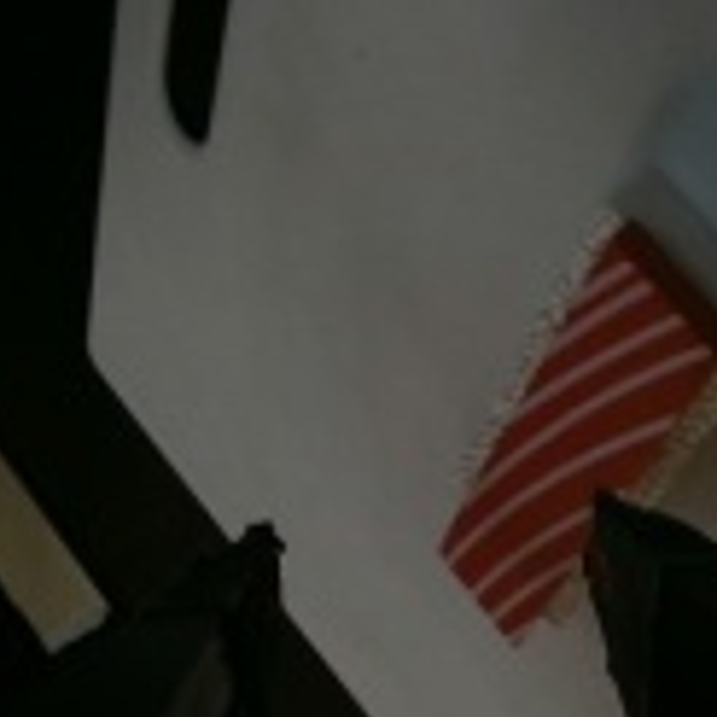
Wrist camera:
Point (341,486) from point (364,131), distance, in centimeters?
About 8.8 centimeters.

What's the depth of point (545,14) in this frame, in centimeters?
About 19.6 centimeters.

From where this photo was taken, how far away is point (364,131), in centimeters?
About 24.2 centimeters.

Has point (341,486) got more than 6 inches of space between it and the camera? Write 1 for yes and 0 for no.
1

